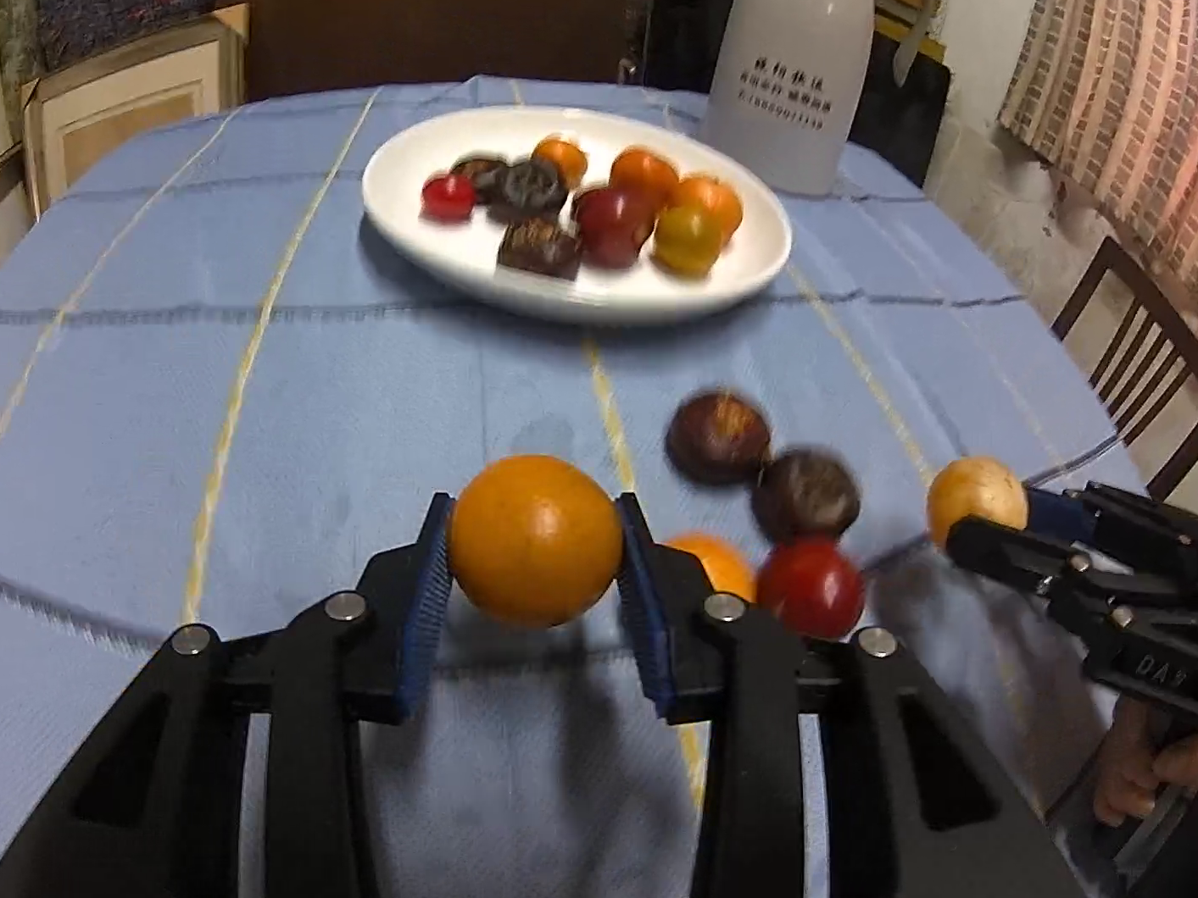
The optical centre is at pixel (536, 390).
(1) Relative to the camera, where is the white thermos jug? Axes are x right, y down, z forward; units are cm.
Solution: 21.0, -25.5, 32.8
